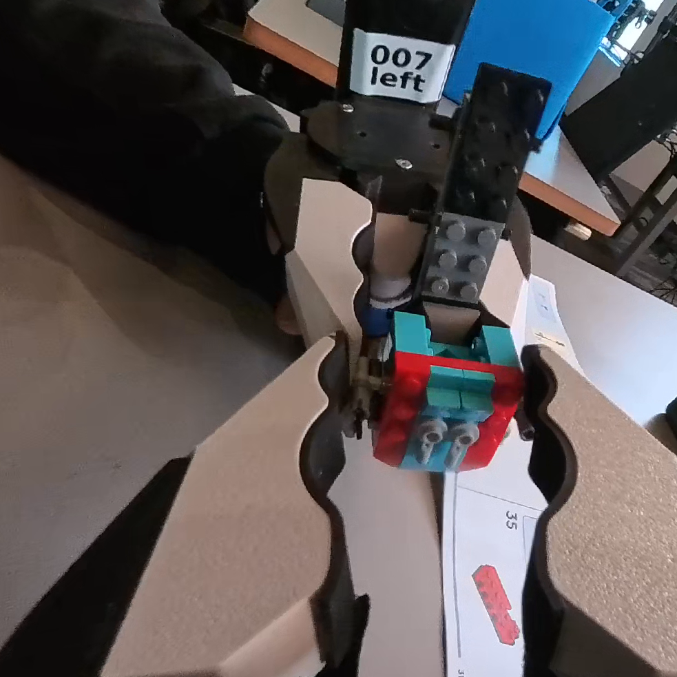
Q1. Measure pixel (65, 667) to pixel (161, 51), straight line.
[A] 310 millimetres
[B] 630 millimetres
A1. [A]

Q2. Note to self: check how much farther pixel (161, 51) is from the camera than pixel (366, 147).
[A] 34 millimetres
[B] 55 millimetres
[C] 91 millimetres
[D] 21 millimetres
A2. [C]

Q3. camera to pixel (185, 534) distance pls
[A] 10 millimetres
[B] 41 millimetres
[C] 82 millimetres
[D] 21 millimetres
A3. [C]

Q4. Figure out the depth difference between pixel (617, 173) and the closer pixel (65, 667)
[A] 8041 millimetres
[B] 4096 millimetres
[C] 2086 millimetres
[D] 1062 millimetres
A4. [B]

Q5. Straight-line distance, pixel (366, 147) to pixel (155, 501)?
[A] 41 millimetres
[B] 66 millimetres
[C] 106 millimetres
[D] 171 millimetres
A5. [D]

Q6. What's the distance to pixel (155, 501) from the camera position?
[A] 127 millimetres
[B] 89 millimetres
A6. [B]

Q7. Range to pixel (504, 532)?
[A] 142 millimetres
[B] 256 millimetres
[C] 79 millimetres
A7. [B]

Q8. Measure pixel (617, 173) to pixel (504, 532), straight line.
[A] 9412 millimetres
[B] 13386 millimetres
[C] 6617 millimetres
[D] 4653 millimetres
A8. [D]

